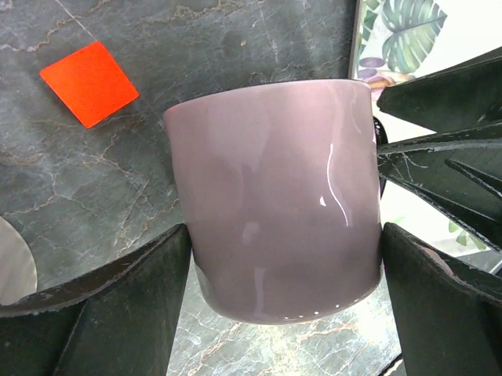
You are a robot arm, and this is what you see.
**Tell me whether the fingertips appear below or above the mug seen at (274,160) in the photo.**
below

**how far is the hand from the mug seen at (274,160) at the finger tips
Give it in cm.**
4.7 centimetres

